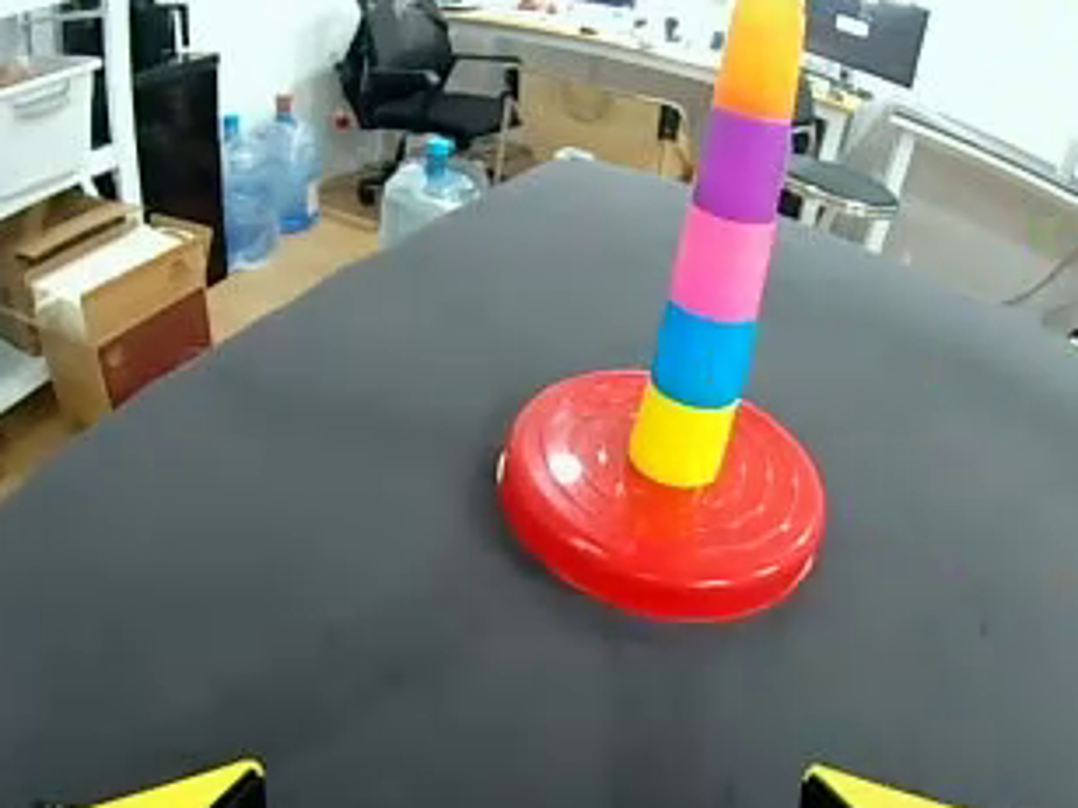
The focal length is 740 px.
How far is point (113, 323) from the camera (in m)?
1.284
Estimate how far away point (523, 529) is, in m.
0.353
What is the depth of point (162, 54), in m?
1.606
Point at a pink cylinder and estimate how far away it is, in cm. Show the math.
Position in the image: (722, 267)
Endpoints: (676, 255), (765, 277)
Apparent size = sqrt((765 - 676)^2 + (277 - 255)^2) = 92 px
True size: about 3.9 cm
Distance from the camera = focal length * true size / apparent size = 740 * 3.9 / 92 = 31.4 cm
